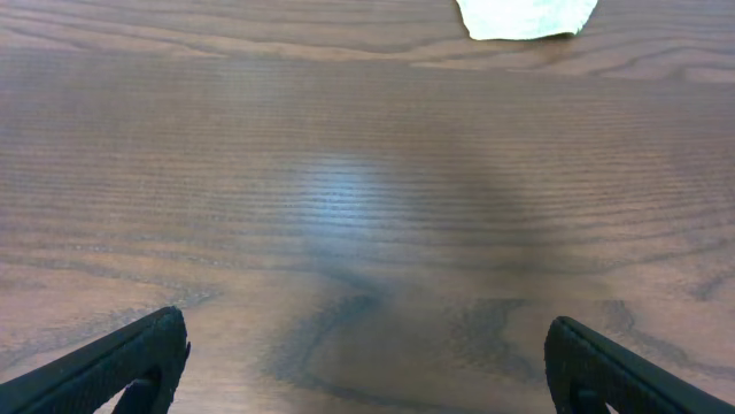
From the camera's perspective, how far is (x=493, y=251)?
0.695 feet

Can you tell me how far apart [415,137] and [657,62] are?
9.12 inches

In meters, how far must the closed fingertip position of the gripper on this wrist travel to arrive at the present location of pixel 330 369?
0.09

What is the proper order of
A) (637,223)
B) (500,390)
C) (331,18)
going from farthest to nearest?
(331,18), (637,223), (500,390)

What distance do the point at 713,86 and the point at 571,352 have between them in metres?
0.34

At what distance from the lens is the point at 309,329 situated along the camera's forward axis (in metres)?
0.18

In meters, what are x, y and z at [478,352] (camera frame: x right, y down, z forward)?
(0.056, 0.073, 0.184)

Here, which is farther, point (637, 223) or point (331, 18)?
point (331, 18)

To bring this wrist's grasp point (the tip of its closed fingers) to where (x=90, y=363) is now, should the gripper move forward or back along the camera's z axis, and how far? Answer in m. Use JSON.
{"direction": "back", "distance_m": 0.031}

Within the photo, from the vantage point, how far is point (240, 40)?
0.29m

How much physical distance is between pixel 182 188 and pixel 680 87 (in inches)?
14.85

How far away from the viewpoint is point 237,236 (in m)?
0.21

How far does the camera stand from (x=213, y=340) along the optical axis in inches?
7.05

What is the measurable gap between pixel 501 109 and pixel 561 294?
0.14 m

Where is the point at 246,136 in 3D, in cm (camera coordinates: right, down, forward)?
(-7.7, -4.5, 24.4)

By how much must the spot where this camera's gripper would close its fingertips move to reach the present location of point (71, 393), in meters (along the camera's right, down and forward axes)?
(-0.047, -0.004, -0.035)

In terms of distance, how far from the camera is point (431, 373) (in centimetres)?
17.7

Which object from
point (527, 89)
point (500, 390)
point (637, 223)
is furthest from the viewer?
point (527, 89)

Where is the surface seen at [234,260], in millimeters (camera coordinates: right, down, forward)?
(-70, 30, 200)

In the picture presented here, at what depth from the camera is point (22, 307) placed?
18.2 cm

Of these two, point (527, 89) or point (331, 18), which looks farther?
point (331, 18)

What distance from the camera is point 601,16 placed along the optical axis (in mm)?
339

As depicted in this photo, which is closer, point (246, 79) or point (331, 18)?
point (246, 79)

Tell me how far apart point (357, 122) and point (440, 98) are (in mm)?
66

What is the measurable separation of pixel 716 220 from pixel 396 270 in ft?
0.68

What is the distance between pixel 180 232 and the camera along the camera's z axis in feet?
0.68

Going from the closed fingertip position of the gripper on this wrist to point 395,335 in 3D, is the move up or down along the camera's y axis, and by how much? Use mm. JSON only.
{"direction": "down", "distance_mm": 30}
